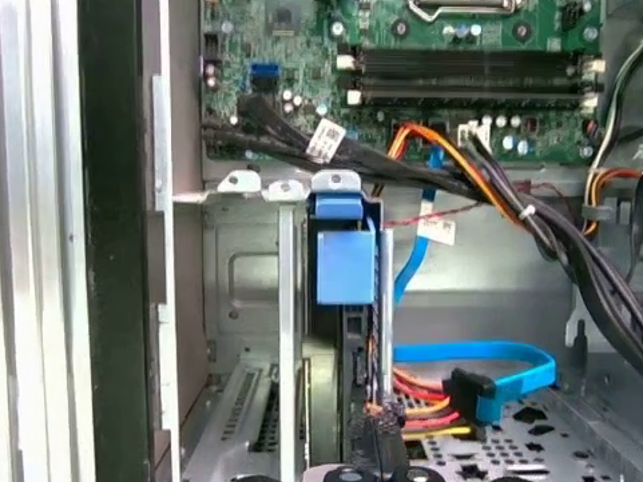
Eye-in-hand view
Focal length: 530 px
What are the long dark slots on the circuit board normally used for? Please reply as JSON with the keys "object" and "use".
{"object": "memory slots", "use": "holding the computer's RAM modules"}
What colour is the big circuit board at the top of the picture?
Green
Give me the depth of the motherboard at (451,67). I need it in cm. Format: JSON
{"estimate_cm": 31.1}
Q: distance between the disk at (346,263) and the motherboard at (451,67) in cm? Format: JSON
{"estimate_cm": 17.8}
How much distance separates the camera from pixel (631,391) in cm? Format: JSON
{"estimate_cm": 29.5}
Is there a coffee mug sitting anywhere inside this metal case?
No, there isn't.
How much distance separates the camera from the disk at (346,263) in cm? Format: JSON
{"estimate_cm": 19.0}
